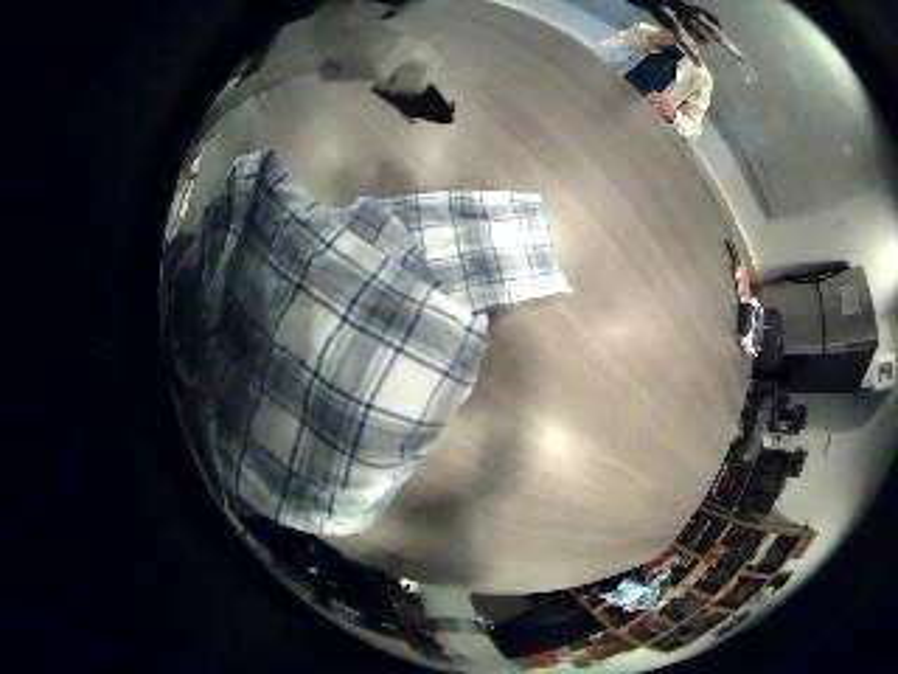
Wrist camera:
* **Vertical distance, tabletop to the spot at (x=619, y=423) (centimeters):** 0
